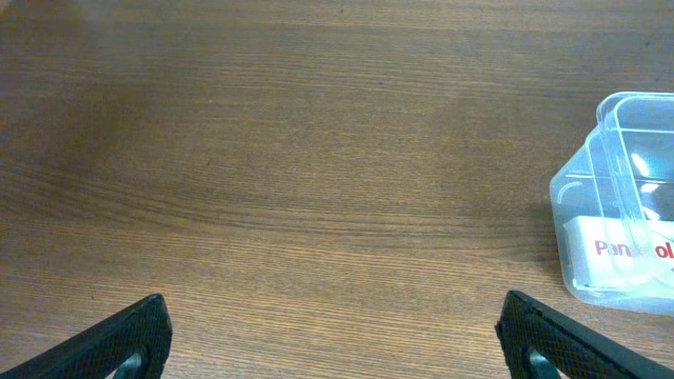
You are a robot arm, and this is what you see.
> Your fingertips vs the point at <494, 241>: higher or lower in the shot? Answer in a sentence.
The fingertips are lower in the shot.
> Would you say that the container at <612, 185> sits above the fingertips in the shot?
Yes.
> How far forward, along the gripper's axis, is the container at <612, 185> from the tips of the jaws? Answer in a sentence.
Along the gripper's pointing direction, the container at <612, 185> lies ahead of the fingertips by 0.120 m.
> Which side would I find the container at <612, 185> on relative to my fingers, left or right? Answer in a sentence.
To center on the container at <612, 185>, the arm must translate right.
